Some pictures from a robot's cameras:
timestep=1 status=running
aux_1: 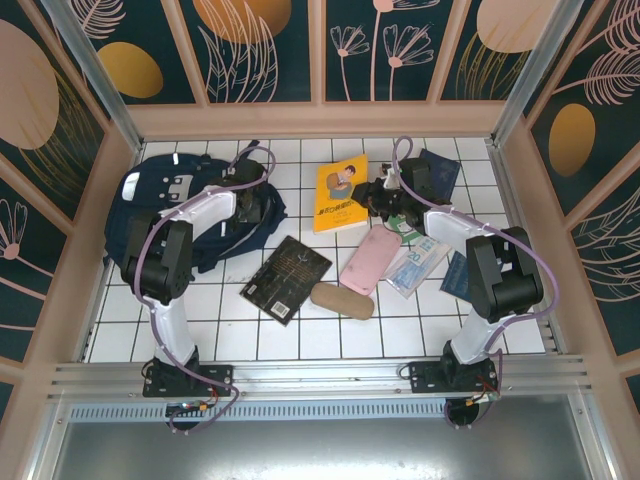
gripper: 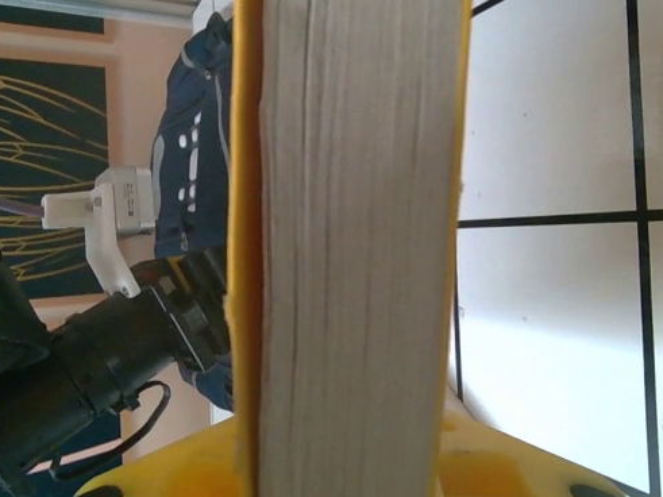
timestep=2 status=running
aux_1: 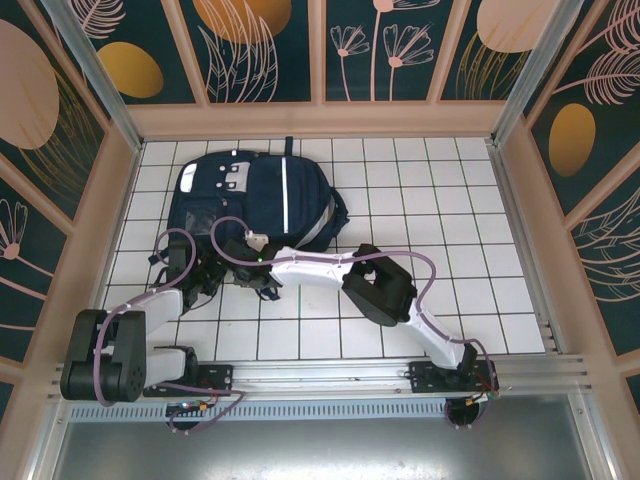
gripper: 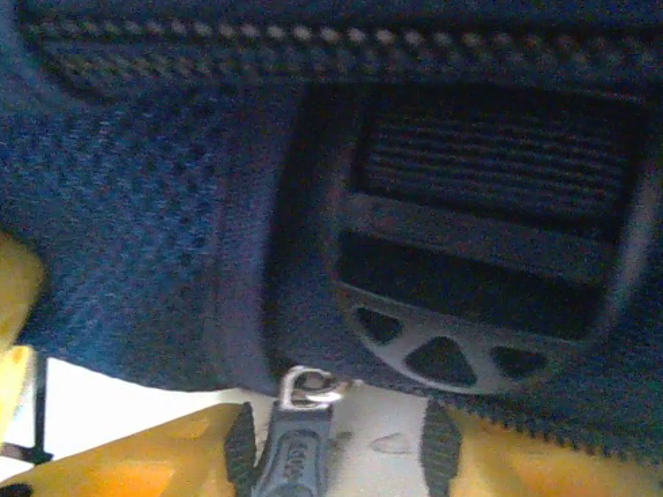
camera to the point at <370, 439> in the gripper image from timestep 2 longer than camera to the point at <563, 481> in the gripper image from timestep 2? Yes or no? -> Yes.
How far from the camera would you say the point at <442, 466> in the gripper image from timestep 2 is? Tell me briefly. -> Estimated at 3.3 inches.
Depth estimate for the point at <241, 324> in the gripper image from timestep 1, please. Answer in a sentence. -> It's about 2.0 inches away.
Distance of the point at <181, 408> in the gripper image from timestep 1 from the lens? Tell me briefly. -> Estimated at 29.4 inches.
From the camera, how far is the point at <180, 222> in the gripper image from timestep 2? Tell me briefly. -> Around 2.7 inches.
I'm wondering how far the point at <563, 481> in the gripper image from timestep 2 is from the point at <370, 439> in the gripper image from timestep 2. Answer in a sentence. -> That's roughly 1.4 inches.
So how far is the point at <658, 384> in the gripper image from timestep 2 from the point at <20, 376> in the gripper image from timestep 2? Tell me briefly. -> Best guess: 4.0 inches.
